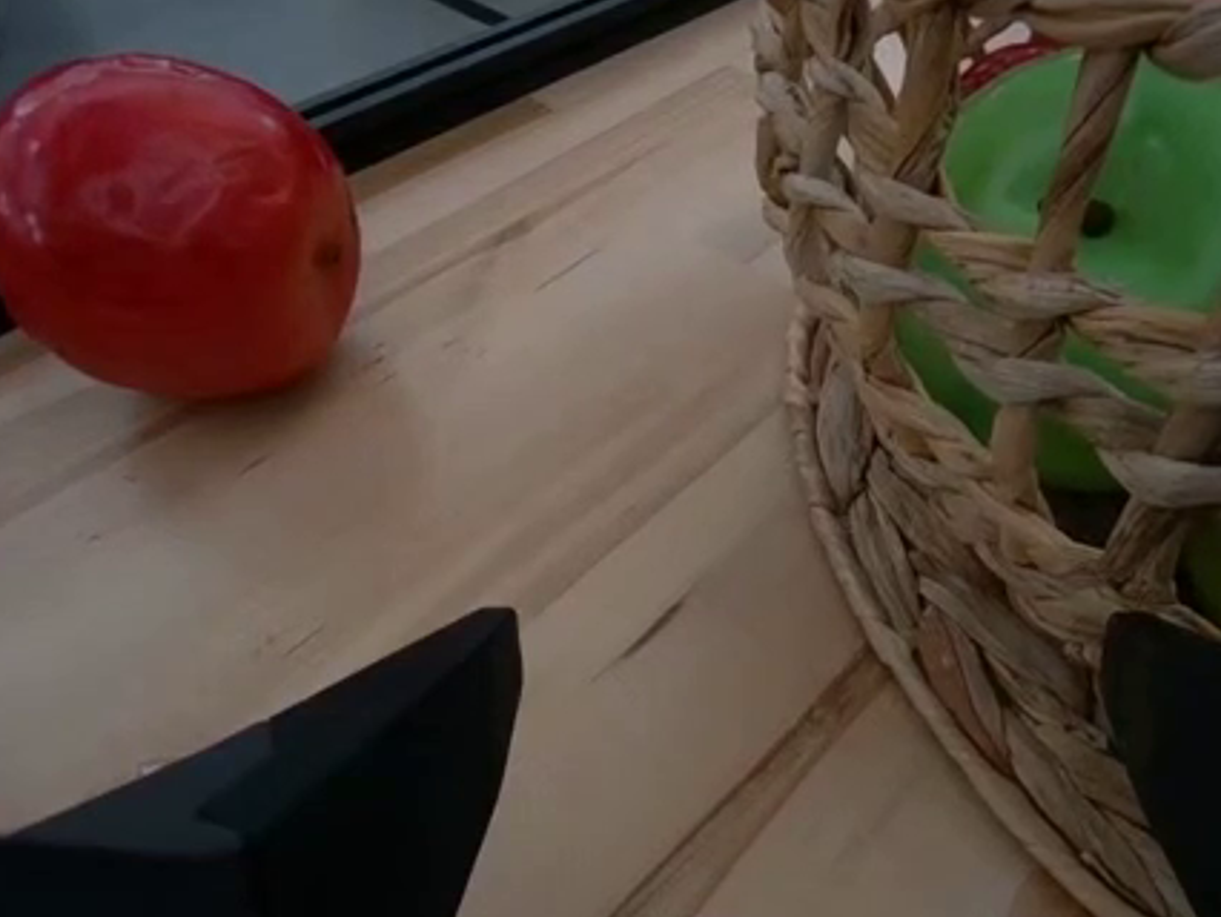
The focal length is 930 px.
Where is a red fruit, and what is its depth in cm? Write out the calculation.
Location: (161, 193)
Endpoints: (130, 384), (200, 68)
Apparent size = sqrt((200 - 130)^2 + (384 - 68)^2) = 324 px
Actual size: about 7.3 cm
Distance = focal length * actual size / apparent size = 930 * 7.3 / 324 = 21.0 cm
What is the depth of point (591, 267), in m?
0.28
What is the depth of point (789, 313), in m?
0.27
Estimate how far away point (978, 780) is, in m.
0.18
